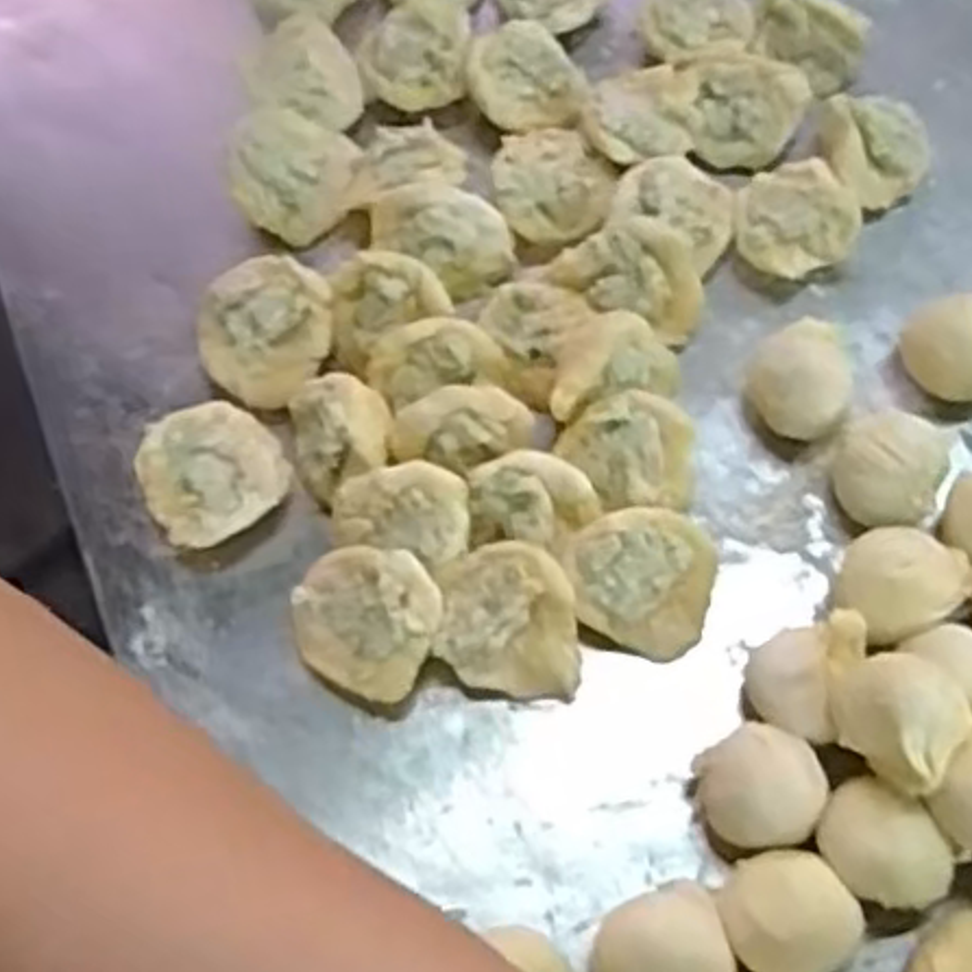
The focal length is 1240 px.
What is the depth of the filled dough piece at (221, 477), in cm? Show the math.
Endpoints: (144, 508), (280, 440)
Physical size: about 6.1 cm
Size in the image = sqrt((280 - 144)^2 + (508 - 440)^2) = 152 px
Depth = focal length * physical size / size in the image = 1240 * 6.1 / 152 = 49.8 cm
